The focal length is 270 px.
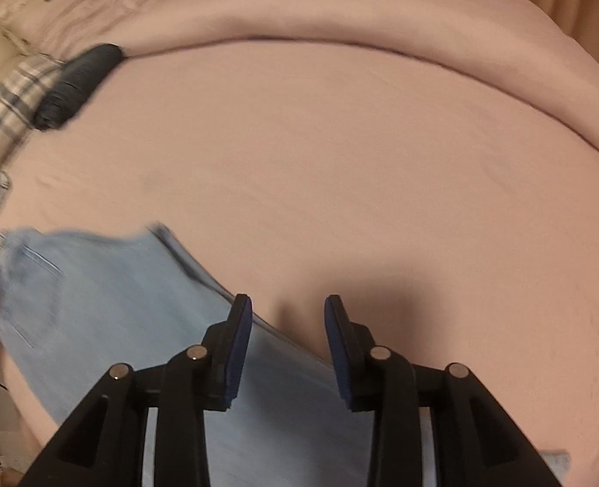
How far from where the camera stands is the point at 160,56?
33.3cm

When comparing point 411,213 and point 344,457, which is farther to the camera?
point 411,213

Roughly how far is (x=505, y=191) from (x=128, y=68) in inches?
23.39

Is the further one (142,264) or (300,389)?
(142,264)

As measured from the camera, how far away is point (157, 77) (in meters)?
0.298

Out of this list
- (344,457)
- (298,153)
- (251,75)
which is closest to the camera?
(344,457)

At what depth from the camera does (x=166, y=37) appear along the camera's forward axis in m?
0.308

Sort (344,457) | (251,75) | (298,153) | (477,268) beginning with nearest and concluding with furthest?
(344,457), (477,268), (298,153), (251,75)

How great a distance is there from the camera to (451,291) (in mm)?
147

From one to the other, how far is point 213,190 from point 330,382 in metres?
0.160

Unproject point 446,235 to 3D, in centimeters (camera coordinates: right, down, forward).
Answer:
(10.0, -0.5, 16.1)

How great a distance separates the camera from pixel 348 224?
0.173 meters

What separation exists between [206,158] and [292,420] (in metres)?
0.210

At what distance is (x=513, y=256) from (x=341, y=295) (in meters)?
0.134

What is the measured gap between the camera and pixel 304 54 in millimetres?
263

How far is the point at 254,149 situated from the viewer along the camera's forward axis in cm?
21.0

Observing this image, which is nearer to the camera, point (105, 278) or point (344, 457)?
point (344, 457)

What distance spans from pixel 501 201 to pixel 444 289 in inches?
3.73

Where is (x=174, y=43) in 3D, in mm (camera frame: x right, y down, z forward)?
(-207, -337, 318)

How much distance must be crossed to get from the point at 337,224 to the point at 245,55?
27.2cm

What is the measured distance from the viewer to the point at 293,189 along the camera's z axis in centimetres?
18.9

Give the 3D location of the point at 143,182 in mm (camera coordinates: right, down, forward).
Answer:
(-146, -57, 215)

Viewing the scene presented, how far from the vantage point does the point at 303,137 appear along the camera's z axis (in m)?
0.208
